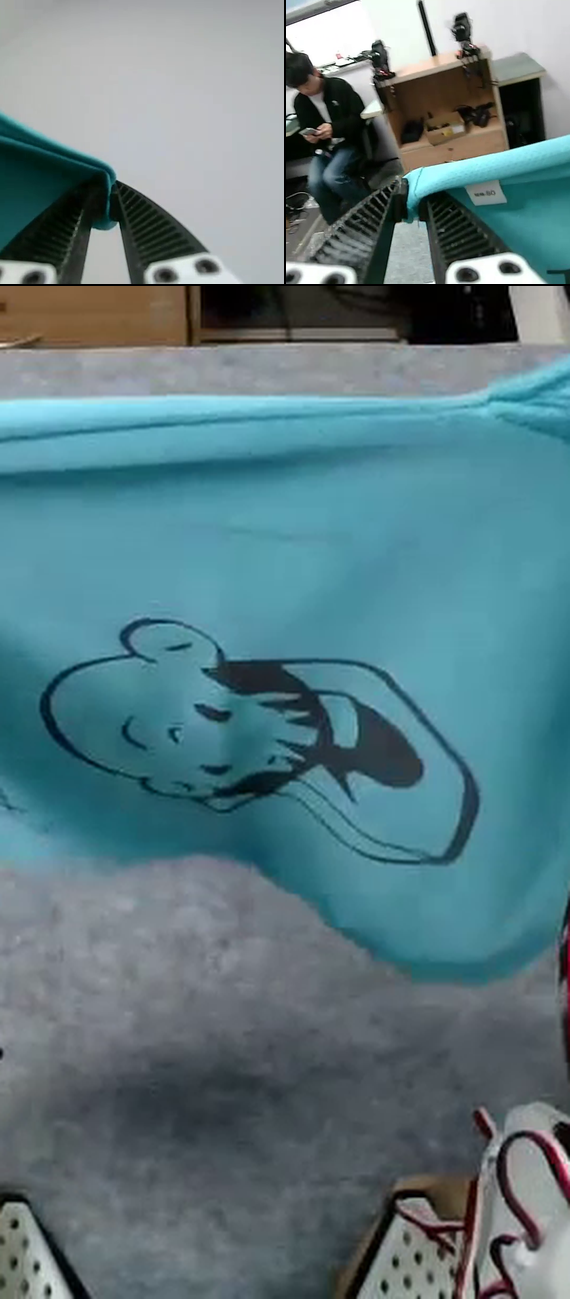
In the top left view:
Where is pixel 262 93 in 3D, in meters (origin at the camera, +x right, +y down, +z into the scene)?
(0.196, -0.079, 0.454)

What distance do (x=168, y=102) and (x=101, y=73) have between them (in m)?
0.134

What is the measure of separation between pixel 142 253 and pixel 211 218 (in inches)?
12.35

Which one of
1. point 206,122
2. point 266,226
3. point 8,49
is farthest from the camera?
point 8,49

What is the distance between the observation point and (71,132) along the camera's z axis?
0.436m

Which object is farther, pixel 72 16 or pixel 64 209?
pixel 72 16

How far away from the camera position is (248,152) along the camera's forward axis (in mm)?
413

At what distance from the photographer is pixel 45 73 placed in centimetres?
48.9

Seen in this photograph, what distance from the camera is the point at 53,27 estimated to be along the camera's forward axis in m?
0.538

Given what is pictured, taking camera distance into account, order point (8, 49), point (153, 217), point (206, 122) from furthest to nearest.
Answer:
point (8, 49)
point (206, 122)
point (153, 217)

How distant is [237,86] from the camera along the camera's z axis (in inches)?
18.17

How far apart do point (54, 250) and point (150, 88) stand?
40.7cm

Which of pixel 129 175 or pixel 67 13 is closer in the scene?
pixel 129 175

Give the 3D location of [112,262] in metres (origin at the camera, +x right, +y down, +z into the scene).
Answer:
(-0.039, 0.160, 0.359)

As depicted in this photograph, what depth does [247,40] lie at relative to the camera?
50.1cm

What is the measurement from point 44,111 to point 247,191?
1.131 ft

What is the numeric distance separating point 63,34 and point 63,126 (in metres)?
0.211

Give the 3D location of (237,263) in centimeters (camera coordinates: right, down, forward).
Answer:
(12.1, 15.4, 35.3)

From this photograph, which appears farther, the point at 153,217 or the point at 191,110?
the point at 191,110

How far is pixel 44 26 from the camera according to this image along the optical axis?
0.540 metres

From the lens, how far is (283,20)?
518 millimetres

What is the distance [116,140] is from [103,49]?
0.195 m

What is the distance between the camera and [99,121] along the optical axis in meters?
0.443
